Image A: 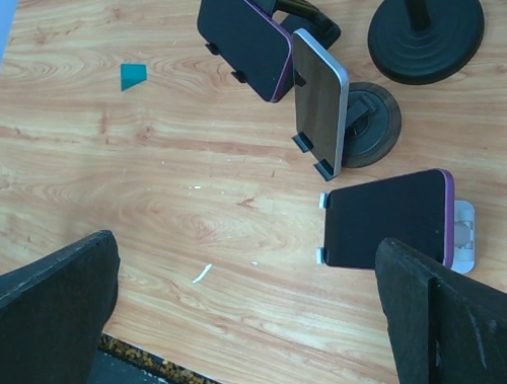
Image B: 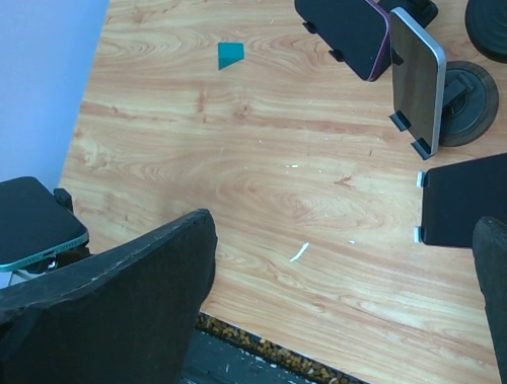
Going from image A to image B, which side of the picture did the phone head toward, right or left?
Right.
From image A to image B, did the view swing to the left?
Yes.
